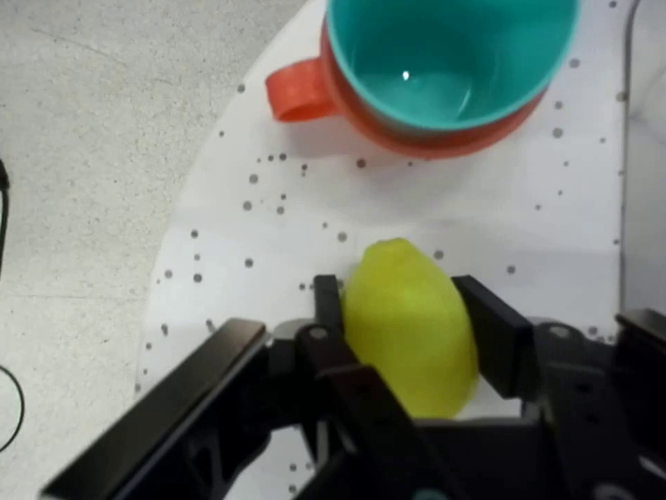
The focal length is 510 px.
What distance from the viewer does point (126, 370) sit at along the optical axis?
30.23 inches

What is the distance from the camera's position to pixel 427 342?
139mm

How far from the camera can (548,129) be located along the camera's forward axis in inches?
6.61

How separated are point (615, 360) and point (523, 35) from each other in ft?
0.27

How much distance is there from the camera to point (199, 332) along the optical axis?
0.18 m

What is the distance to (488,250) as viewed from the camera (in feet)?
0.56

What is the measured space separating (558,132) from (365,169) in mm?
63

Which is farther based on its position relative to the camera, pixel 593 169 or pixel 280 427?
pixel 593 169

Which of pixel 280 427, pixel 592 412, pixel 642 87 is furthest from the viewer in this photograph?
pixel 642 87

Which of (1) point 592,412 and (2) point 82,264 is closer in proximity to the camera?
(1) point 592,412

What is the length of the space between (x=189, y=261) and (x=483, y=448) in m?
0.12

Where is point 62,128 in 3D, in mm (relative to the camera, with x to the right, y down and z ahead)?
(-408, -183, 752)

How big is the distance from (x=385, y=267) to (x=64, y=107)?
2.499 feet

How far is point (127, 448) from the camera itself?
8.5 cm

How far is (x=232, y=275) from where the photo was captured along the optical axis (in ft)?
0.59

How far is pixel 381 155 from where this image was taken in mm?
172

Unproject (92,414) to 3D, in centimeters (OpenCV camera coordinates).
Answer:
(-37.4, 25.6, 77.8)
